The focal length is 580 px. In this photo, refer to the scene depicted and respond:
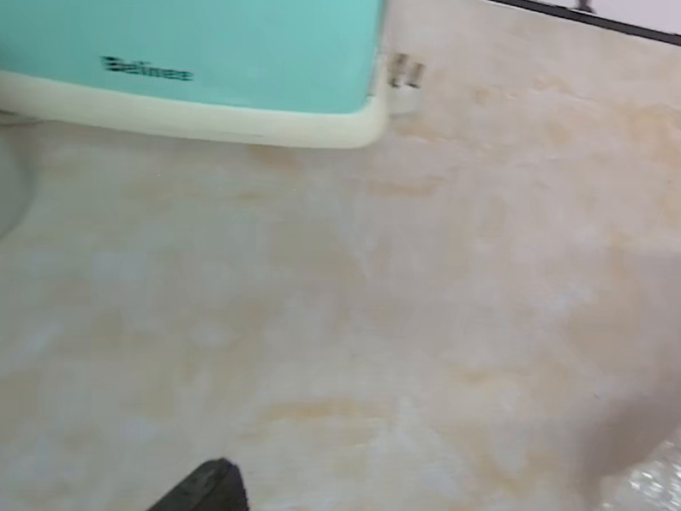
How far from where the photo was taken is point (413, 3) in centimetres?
49.8

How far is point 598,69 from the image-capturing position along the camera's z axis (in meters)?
0.487

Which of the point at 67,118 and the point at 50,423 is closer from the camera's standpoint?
the point at 50,423

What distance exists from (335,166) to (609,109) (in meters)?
0.252

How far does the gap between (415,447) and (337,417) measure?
47 mm

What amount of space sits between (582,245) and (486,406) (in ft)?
0.455

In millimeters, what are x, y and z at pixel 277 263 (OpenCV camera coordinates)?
(-33, 3, 382)

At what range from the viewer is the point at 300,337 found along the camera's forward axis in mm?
363

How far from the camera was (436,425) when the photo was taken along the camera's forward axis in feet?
1.130

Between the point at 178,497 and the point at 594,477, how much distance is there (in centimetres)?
30.8

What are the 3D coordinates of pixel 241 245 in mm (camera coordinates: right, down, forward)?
(-55, -8, 386)

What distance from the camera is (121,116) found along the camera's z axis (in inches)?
15.70

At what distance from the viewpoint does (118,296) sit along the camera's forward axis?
0.368 m

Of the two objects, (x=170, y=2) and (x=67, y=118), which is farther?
(x=67, y=118)

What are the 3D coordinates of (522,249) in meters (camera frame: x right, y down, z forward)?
(0.131, -0.003, 0.399)

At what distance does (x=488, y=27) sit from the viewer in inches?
19.46

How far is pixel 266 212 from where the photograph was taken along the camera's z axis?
39.7 cm

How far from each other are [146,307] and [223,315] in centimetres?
3.9

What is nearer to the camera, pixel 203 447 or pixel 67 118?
pixel 203 447

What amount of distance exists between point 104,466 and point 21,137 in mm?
194

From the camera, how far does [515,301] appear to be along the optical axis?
38.1 centimetres
